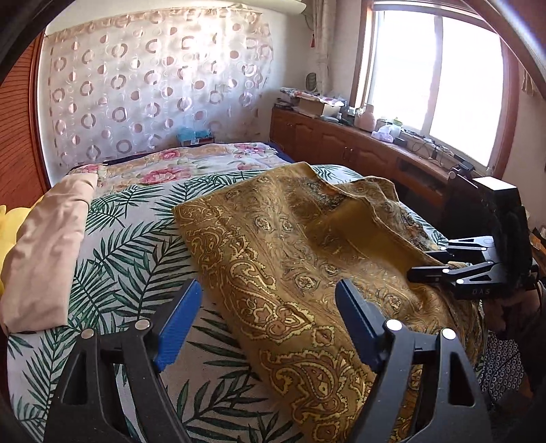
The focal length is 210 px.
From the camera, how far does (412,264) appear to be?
206mm

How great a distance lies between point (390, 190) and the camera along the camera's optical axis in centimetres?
33.0

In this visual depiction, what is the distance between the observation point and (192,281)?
104 mm

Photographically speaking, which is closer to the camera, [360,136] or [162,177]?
[162,177]

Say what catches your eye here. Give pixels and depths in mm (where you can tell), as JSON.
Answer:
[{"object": "palm-leaf bedsheet", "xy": [112, 259], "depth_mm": 185}, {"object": "golden-brown paisley garment", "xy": [293, 259], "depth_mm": 195}, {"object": "folded beige cloth", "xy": [47, 252]}, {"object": "wooden cabinet", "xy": [344, 147], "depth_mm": 1420}, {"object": "floral quilt", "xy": [191, 159], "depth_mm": 1132}]

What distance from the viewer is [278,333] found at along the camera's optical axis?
0.12 m

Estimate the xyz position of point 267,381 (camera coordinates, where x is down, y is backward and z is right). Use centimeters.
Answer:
(10.0, -11.2, -0.1)

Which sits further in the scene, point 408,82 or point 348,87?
point 348,87

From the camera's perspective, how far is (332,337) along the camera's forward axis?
12.0cm

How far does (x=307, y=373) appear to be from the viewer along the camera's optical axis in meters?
0.10

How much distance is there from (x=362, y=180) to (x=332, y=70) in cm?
203.1

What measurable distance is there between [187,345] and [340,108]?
78.91 inches

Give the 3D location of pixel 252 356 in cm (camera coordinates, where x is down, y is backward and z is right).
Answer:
(8.7, -12.4, -1.1)

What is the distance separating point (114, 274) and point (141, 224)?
85 millimetres

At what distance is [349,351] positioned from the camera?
0.11 metres

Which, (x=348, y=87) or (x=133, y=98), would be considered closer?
(x=133, y=98)

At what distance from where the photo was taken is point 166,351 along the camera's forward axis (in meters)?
0.06

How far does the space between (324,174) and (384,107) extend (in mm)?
1670
